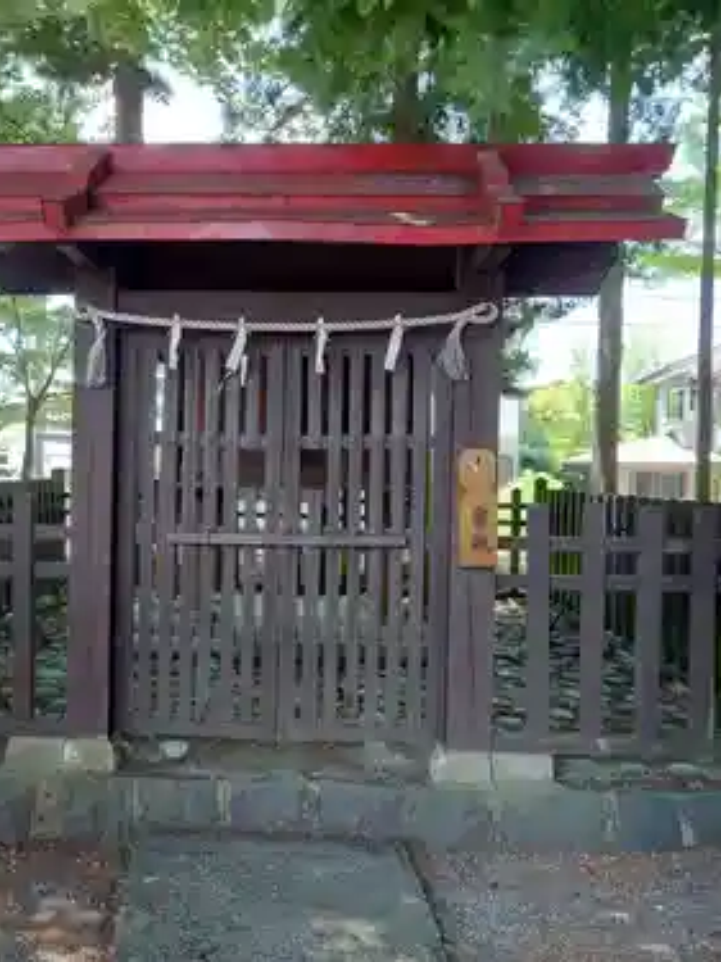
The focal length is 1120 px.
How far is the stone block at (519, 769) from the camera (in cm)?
507.0
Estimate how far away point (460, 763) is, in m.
5.055
